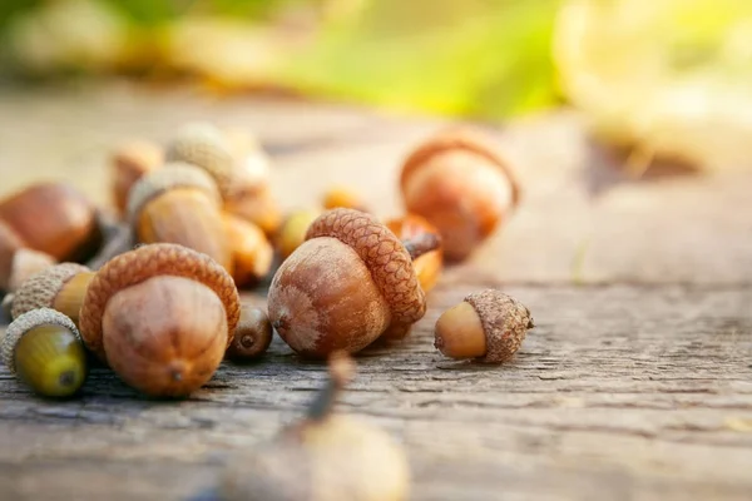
(1) Tell me the distance between the camera and pixel column 129, row 264.
[A] 93.3 cm
[B] 19.5 cm
[C] 203.8 cm
[D] 42.7 cm
Solution: B
(2) Relative to the camera, is the acorn cap near column 148, row 269 nearer than the acorn stem near column 332, row 386?
[A] Yes
[B] No
Solution: B
(3) Tell me the distance between the camera and pixel column 400, row 427.
[A] 18.7 cm
[B] 10.5 cm
Solution: A
(4) How far is the acorn with ridged cap near column 347, row 286 from me, looking through this camera?
[A] 20.7 cm
[B] 9.4 cm
[C] 4.3 cm
Solution: A
(5) In terms of distance from the camera, by what margin does pixel column 712, row 347 exceed pixel column 174, row 307?
[A] 6.0 cm
[B] 2.9 cm
Solution: B
